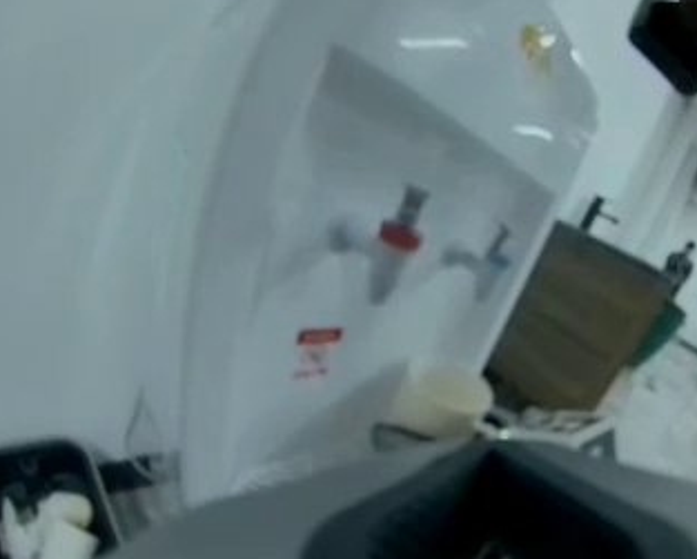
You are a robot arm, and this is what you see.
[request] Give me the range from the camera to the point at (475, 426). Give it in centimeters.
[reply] about 26.7 cm
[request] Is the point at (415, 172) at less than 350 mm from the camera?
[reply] yep
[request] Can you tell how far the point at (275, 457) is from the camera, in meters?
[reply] about 0.275 m
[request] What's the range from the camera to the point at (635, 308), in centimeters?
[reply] about 68.8 cm
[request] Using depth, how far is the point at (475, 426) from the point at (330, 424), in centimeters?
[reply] about 12.7 cm
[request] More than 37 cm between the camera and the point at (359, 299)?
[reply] nope
